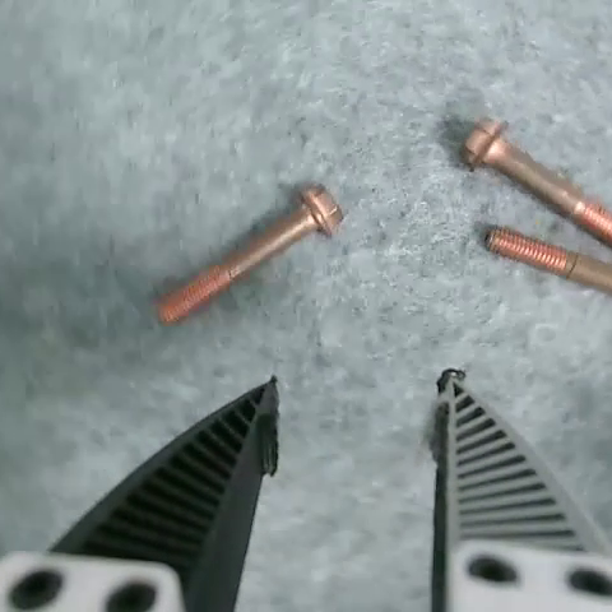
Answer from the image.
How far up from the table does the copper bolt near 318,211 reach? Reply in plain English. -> The copper bolt near 318,211 stands 0.015 m high.
